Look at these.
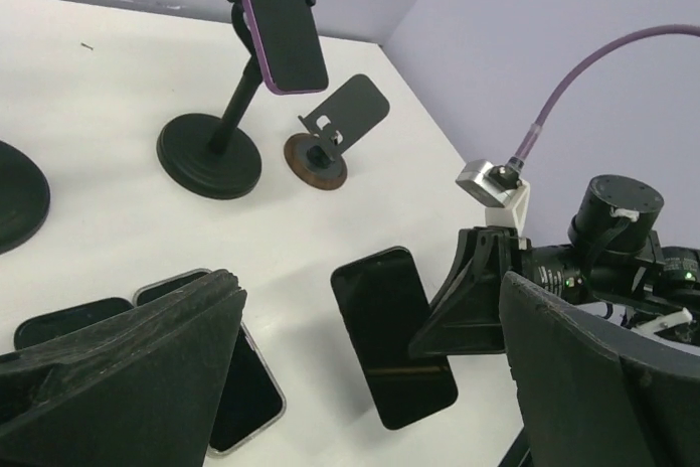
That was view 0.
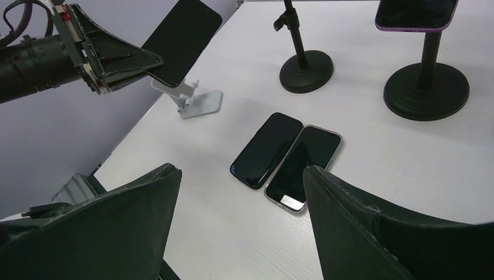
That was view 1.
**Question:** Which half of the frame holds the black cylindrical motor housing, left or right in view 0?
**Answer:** right

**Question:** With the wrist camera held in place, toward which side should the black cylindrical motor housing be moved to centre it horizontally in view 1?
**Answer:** right

